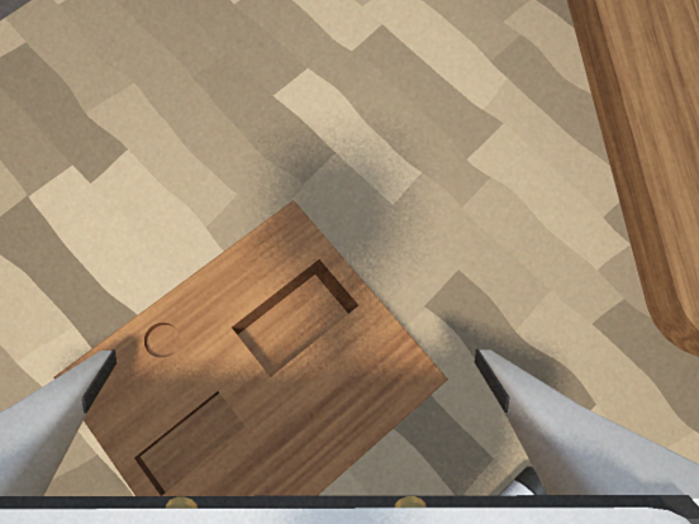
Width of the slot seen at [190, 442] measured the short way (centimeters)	1.4 centimeters
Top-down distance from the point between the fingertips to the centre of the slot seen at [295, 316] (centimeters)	1.6 centimeters
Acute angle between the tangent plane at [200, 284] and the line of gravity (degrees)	90°
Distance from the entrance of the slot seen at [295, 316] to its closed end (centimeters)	2.0 centimeters
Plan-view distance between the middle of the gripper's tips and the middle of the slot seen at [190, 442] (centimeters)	3.9 centimeters
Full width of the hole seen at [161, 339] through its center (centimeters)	1.1 centimeters
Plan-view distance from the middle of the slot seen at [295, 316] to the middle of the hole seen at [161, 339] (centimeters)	4.4 centimeters
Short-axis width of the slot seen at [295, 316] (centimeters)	2.1 centimeters
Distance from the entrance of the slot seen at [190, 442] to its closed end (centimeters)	0.9 centimeters
